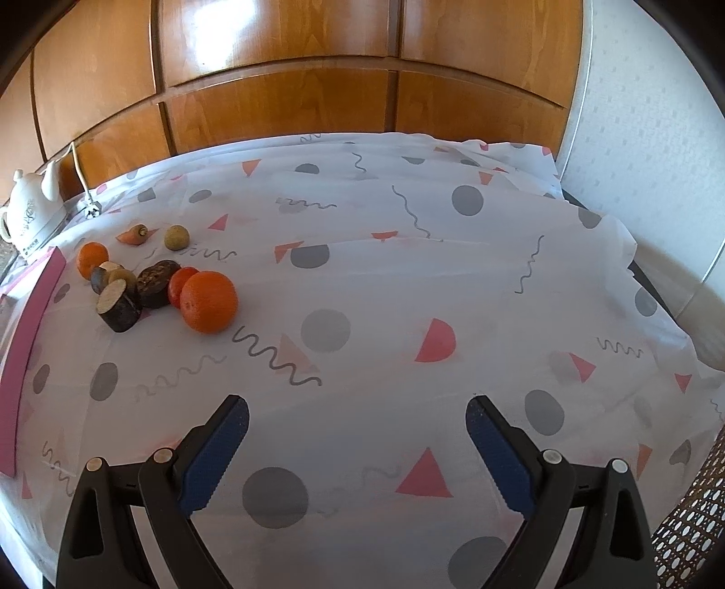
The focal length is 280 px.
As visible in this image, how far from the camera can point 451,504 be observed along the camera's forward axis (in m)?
0.101

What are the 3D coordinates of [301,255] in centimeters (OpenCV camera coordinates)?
(-4.3, -4.8, 21.5)

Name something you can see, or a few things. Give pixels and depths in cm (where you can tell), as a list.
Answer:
- tan ball [176, 237]: 21.5 cm
- red fruit [181, 284]
- woven chair [689, 521]
- small carrot [135, 234]: 22.3 cm

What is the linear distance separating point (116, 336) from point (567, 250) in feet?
1.327

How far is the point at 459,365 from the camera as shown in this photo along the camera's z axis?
0.497 ft

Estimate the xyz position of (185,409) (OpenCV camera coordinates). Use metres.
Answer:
(-0.095, 0.052, 0.128)

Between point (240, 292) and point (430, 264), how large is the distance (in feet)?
0.473

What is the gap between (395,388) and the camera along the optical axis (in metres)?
0.143

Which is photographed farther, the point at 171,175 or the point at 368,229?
the point at 171,175

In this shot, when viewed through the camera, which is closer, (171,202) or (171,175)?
(171,202)

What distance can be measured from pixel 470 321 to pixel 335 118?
1.289ft

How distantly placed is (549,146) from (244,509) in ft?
2.316

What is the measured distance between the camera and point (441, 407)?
0.135 meters

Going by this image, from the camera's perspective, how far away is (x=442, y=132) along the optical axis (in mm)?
397

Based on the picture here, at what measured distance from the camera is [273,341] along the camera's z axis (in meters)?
0.163

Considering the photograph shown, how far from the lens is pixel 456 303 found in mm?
184

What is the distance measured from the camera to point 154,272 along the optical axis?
172 millimetres

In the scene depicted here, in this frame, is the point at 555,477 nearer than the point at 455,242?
Yes
